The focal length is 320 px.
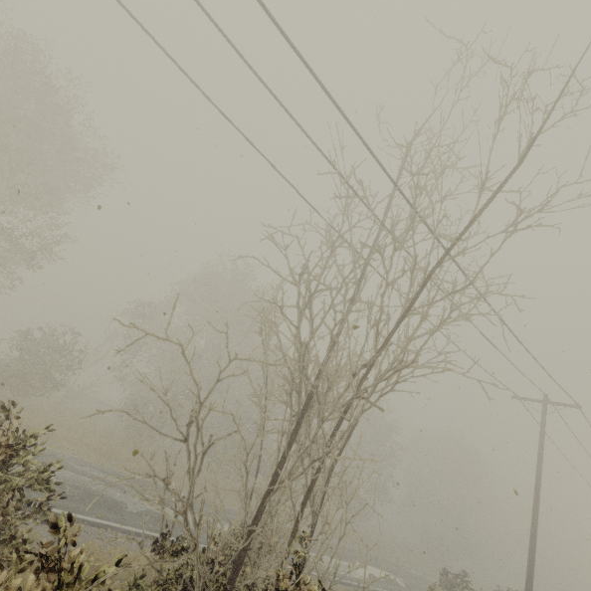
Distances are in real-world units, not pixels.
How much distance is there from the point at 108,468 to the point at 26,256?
41.4 feet

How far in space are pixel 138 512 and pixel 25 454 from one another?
31.1 ft

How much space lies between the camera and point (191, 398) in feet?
82.4

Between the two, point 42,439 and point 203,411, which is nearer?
point 42,439

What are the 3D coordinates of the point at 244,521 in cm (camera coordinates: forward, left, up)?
(641, 101, -447)

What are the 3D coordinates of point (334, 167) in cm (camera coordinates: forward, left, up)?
(785, -99, 319)

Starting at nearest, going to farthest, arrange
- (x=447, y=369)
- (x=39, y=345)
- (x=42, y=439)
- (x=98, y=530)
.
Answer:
(x=447, y=369), (x=98, y=530), (x=42, y=439), (x=39, y=345)

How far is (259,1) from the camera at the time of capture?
16.8 feet

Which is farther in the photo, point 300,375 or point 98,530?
point 98,530

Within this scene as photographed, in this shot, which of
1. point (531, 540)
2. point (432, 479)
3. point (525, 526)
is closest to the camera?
point (531, 540)

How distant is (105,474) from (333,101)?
61.3 feet

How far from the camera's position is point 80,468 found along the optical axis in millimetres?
14936

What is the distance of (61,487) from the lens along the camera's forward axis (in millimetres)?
12103

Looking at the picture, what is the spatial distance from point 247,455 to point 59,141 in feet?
84.1

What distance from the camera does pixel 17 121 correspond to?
16.7 metres

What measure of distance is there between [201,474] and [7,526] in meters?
23.0

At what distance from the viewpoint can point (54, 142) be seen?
20.8 m

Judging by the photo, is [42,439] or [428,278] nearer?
[428,278]

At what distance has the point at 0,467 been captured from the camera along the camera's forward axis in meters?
5.55

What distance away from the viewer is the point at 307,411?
8.08 metres
